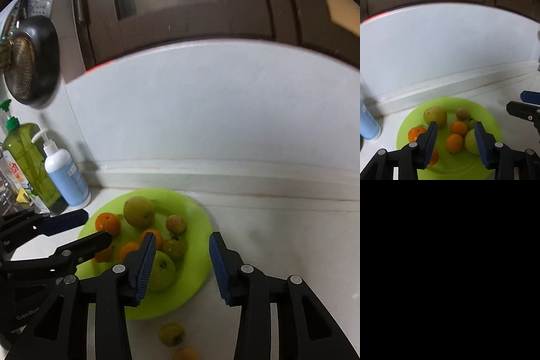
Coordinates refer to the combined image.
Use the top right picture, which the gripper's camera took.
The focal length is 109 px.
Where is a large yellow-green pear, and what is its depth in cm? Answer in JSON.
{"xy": [435, 116], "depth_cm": 21.3}
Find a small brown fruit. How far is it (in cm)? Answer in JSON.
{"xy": [462, 113], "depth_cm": 24.0}
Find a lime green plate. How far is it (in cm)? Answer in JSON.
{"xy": [457, 175], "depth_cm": 15.8}
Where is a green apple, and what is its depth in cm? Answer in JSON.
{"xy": [471, 141], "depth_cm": 17.5}
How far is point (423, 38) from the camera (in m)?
0.20
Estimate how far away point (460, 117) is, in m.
0.24
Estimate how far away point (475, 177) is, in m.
0.15
